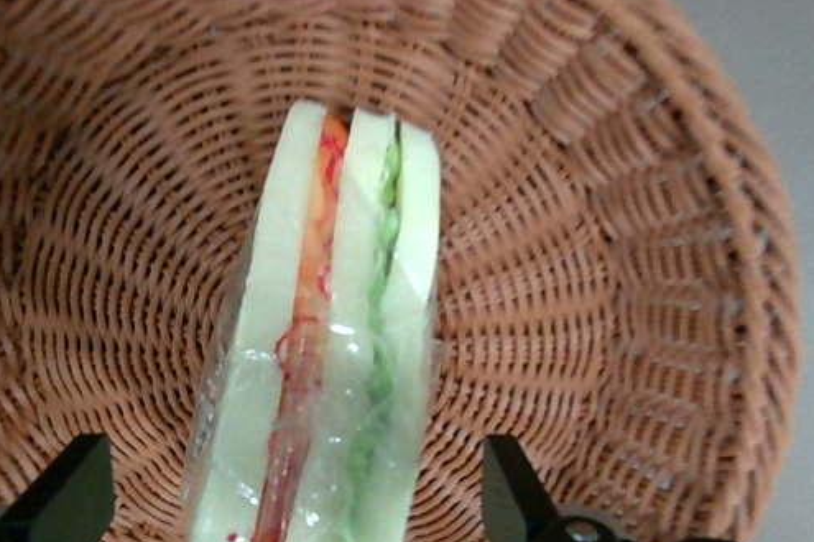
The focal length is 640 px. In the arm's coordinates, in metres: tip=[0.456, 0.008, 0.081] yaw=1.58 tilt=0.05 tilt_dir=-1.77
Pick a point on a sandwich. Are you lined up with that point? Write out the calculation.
Sandwich: at (323, 395)
Going straight down, the gripper lands at: (317, 458)
Offset right in the image ≈ 0.002 m
Offset up in the image ≈ 0.019 m
Image right, in the arm's axes = (cos(yaw), sin(yaw)) = (cos(1.58), sin(1.58)) = (-0.009, 1.000)
Image up, in the arm's axes = (-sin(yaw), cos(yaw)) = (-1.000, -0.009)
Move = offset right × image right + offset up × image up = 0.002 × (-0.009, 1.000) + 0.019 × (-1.000, -0.009) = (-0.019, 0.002) m
Target = tip + move = (0.456, 0.008) + (-0.019, 0.002) = (0.437, 0.010) m
Length of the move = √((-0.019)² + 0.002²) = 0.019 m
Lined up (within 0.02 m)? 0.019 < 0.02, so yes
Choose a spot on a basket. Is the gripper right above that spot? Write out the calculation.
Basket: at (33, 214)
Going straight down, the gripper lands at: (317, 458)
Offset right in the image ≈ -0.107 m
Offset up in the image ≈ 0.057 m
Image right, in the arm's axes = (cos(yaw), sin(yaw)) = (cos(1.58), sin(1.58)) = (-0.009, 1.000)
Image up, in the arm's axes = (-sin(yaw), cos(yaw)) = (-1.000, -0.009)
Move = offset right × image right + offset up × image up = -0.107 × (-0.009, 1.000) + 0.057 × (-1.000, -0.009) = (-0.056, -0.108) m
Target = tip + move = (0.456, 0.008) + (-0.056, -0.108) = (0.400, -0.100) m
Length of the move = √((-0.056)² + (-0.108)²) = 0.122 m
Lined up (within 0.02 m)? 0.122 ≥ 0.02, so no
